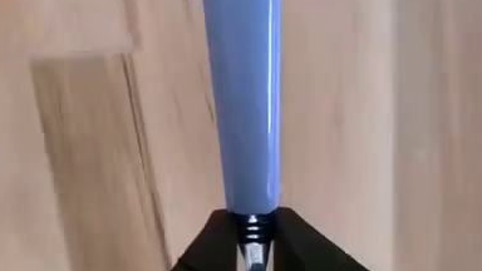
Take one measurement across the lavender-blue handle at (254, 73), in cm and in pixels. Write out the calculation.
Actual size: about 1.4 cm
Opposite edges: (212, 73), (279, 73)
Size in pixels = 279 - 212 = 67 px
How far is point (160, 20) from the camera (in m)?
0.140
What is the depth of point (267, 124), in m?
0.088
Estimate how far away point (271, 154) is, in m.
0.091
